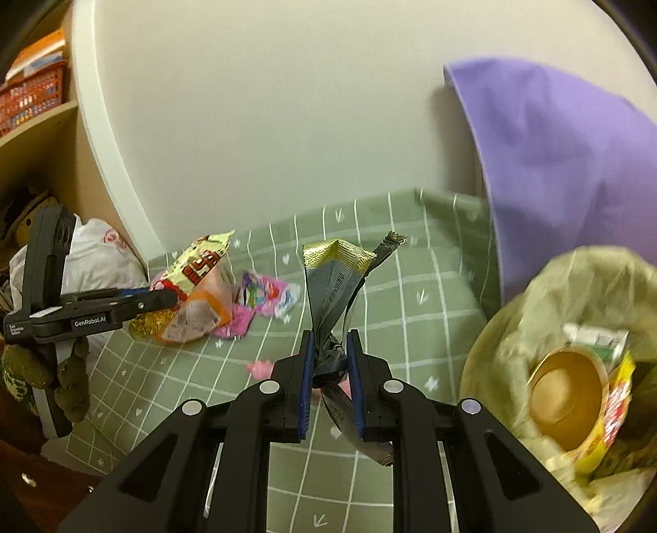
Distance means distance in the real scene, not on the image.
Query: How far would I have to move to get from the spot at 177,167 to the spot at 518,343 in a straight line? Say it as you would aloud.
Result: five hundred two millimetres
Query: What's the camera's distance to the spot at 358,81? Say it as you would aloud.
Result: two hundred forty-two millimetres
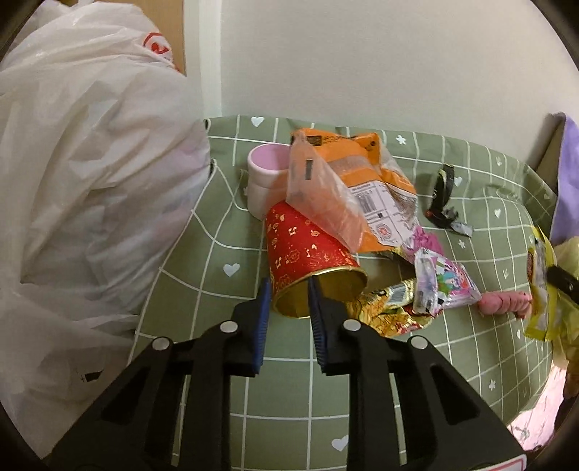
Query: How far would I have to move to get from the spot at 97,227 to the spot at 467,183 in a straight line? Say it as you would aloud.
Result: three hundred eighty-nine millimetres
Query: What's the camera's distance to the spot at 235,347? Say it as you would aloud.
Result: seventy millimetres
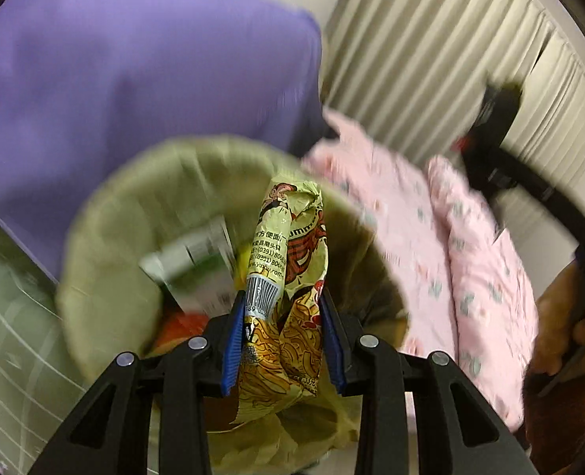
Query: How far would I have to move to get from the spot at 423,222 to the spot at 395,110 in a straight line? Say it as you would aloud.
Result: nine hundred ninety-five millimetres
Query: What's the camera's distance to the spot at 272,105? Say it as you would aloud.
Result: four hundred seventy-five millimetres
